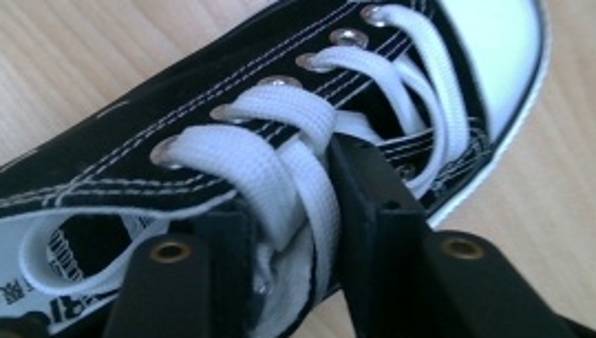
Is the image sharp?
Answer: No, it looks somewhat soft and grainy.
How far from the camera would you say the shoe located at (111, 160) is? (Unit: millimetres) Reply in plain English.
Answer: It's roughly 87 millimeters from the lens.
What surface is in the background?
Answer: A light wood-look surface
What's the range from the camera to point (400, 120)? (Unit: millimetres) Reply in plain English.
Answer: The camera is 122 millimeters from point (400, 120).
Tell me the distance from the viewpoint to point (126, 34). (Unit: millimetres) Reply in plain English.
Answer: I'd estimate 153 millimeters.
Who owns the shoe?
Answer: Can't tell from the photo
checking depth order, point (1, 98) or point (232, 248) nearer the camera? Reply in plain English.
Answer: That's point (232, 248).
